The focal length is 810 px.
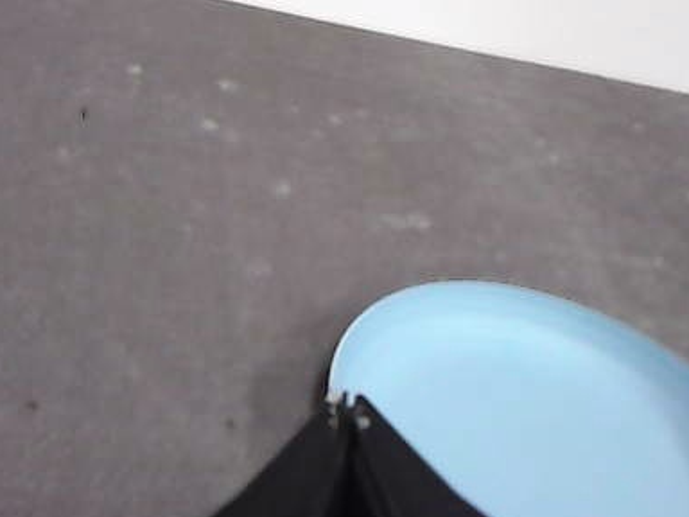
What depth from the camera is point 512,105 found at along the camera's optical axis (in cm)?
72.7

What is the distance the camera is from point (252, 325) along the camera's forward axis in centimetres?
37.4

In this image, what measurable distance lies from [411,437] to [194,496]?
94 mm

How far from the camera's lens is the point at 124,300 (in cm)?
36.4

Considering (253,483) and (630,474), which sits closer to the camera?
(253,483)

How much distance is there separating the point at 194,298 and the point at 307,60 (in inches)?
14.04

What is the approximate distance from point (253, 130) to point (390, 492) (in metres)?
0.469

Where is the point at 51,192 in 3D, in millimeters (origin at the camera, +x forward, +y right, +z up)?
(420, -150, 34)

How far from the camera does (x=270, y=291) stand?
39.9 cm

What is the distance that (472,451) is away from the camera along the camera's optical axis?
338mm

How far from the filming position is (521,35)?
2.738 feet

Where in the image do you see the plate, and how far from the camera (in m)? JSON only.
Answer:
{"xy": [585, 438], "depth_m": 0.363}

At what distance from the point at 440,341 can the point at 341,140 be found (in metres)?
0.229

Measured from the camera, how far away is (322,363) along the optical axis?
365mm

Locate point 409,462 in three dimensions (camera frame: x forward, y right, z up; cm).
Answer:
(10.6, 0.9, -2.7)

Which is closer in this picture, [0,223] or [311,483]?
[311,483]

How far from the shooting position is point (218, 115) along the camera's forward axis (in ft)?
1.804

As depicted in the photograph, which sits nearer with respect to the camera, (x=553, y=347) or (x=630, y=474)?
(x=630, y=474)
